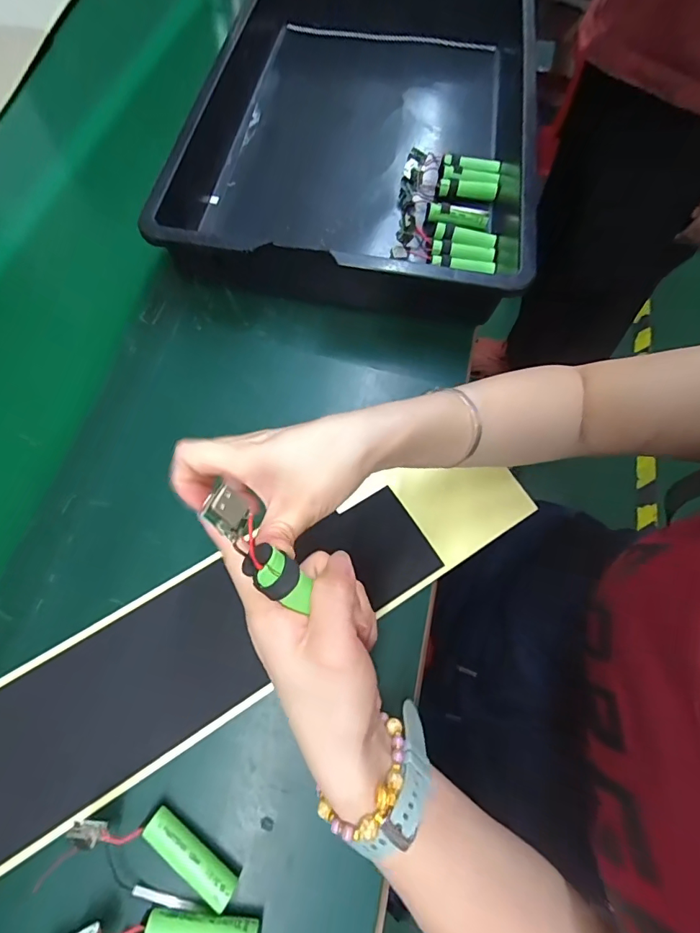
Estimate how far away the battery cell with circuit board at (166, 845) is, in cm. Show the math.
Endpoints: (76, 823), (231, 899)
Real size ≈ 10.8 cm
Apparent size = √((231 - 76)² + (899 - 823)²) = 173 px
Focal length ≈ 450 px
Distance = focal length · real size / apparent size = 450 · 10.8 / 173 = 28.1 cm
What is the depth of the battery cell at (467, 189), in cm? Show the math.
Endpoints: (437, 190), (497, 191)
Real size ≈ 6.9 cm
Apparent size = √((497 - 437)² + (191 - 190)²) = 60 px
Distance = focal length · real size / apparent size = 450 · 6.9 / 60 = 51.8 cm
